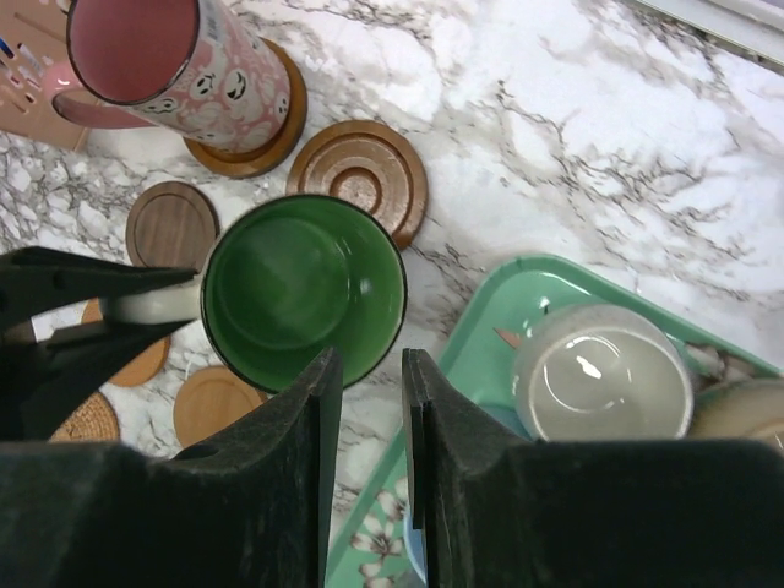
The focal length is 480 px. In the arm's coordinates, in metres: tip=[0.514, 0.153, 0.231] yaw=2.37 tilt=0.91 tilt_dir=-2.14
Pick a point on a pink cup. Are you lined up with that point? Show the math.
Pink cup: pixel (178, 66)
Where the gripper would land if it went straight down: (451, 322)
Error right in the image ~ -0.131 m
Error up in the image ~ 0.143 m
Image right, in the arm's axes = (cos(yaw), sin(yaw)) = (cos(2.37), sin(2.37)) = (-0.717, 0.697)
Image up, in the arm's axes = (-sin(yaw), cos(yaw)) = (-0.697, -0.717)
Move = error right * image right + error up * image up = -0.131 * (-0.717, 0.697) + 0.143 * (-0.697, -0.717) = (-0.006, -0.194) m
Target = tip + move = (0.514, 0.153) + (-0.006, -0.194) = (0.508, -0.041) m
Length of the move = sqrt((-0.006)**2 + (-0.194)**2) = 0.194 m
Lined up (within 0.02 m)? 0.194 >= 0.02, so no
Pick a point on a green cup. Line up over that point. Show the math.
Green cup: pixel (303, 278)
Where the gripper would land if it went straight down: (451, 322)
Error right in the image ~ -0.073 m
Error up in the image ~ 0.029 m
Image right, in the arm's axes = (cos(yaw), sin(yaw)) = (cos(2.37), sin(2.37)) = (-0.717, 0.697)
Image up, in the arm's axes = (-sin(yaw), cos(yaw)) = (-0.697, -0.717)
Move = error right * image right + error up * image up = -0.073 * (-0.717, 0.697) + 0.029 * (-0.697, -0.717) = (0.032, -0.072) m
Target = tip + move = (0.514, 0.153) + (0.032, -0.072) = (0.546, 0.081) m
Length of the move = sqrt(0.032**2 + (-0.072)**2) = 0.079 m
Lined up before moving (within 0.02 m)? 0.079 >= 0.02, so no
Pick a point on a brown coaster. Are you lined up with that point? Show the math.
Brown coaster: pixel (358, 162)
Where the gripper would land if it went straight down: (451, 322)
Error right in the image ~ -0.066 m
Error up in the image ~ 0.118 m
Image right, in the arm's axes = (cos(yaw), sin(yaw)) = (cos(2.37), sin(2.37)) = (-0.717, 0.697)
Image up, in the arm's axes = (-sin(yaw), cos(yaw)) = (-0.697, -0.717)
Move = error right * image right + error up * image up = -0.066 * (-0.717, 0.697) + 0.118 * (-0.697, -0.717) = (-0.035, -0.131) m
Target = tip + move = (0.514, 0.153) + (-0.035, -0.131) = (0.479, 0.022) m
Length of the move = sqrt((-0.035)**2 + (-0.131)**2) = 0.136 m
Lined up (within 0.02 m)? 0.136 >= 0.02, so no
